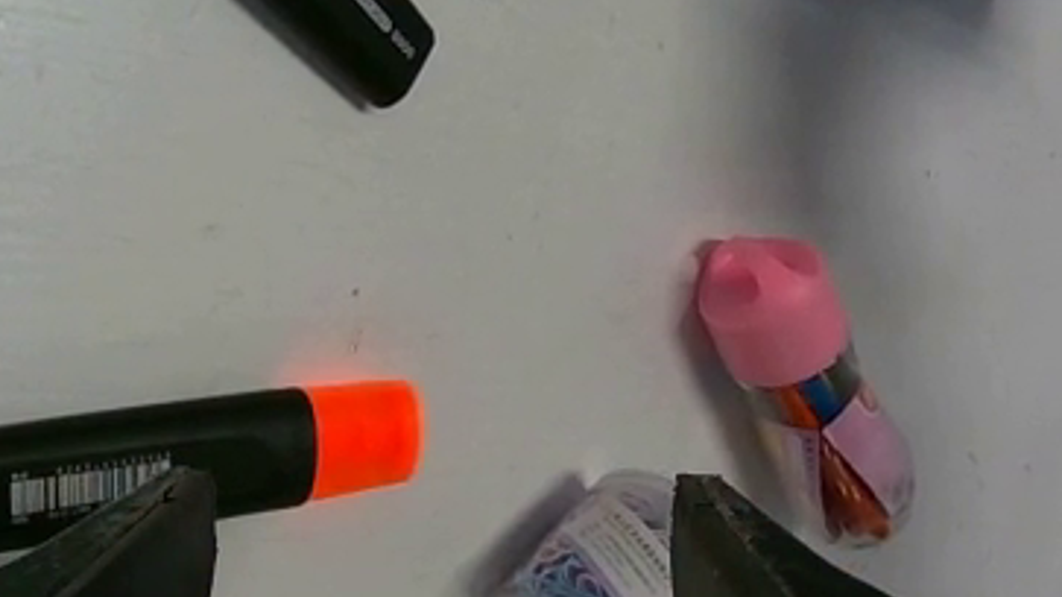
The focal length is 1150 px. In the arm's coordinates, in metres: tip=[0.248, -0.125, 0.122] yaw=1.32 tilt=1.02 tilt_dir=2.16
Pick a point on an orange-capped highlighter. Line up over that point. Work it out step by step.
Orange-capped highlighter: pixel (288, 446)
Going straight down, the gripper lands at: (35, 376)
Error right in the picture ~ 0.049 m
Error up in the picture ~ -0.021 m
Picture right, in the arm's axes = (cos(yaw), sin(yaw)) = (cos(1.32), sin(1.32)) = (0.248, 0.969)
Picture up, in the arm's axes = (-sin(yaw), cos(yaw)) = (-0.969, 0.248)
Move = error right * picture right + error up * picture up = 0.049 * (0.248, 0.969) + (-0.021) * (-0.969, 0.248) = (0.033, 0.042) m
Target = tip + move = (0.248, -0.125) + (0.033, 0.042) = (0.281, -0.083) m
Length of the move = sqrt(0.033**2 + 0.042**2) = 0.053 m
Lined up before the move (within 0.02 m)? 0.053 >= 0.02, so no
